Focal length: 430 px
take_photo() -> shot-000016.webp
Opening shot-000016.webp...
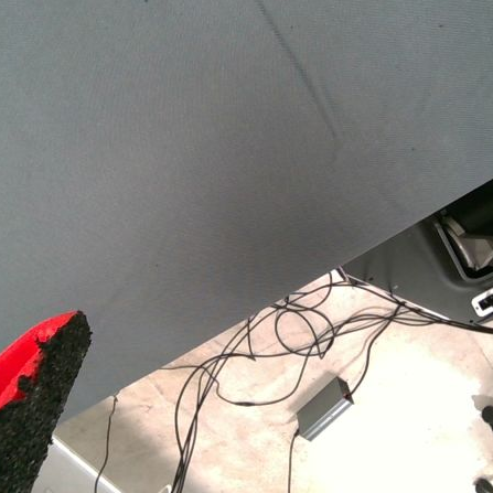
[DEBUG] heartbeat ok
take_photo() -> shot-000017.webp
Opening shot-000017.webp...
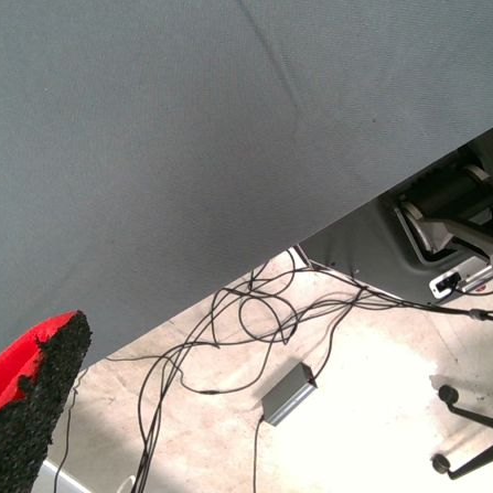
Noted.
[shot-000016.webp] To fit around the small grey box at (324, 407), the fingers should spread 0.1m.
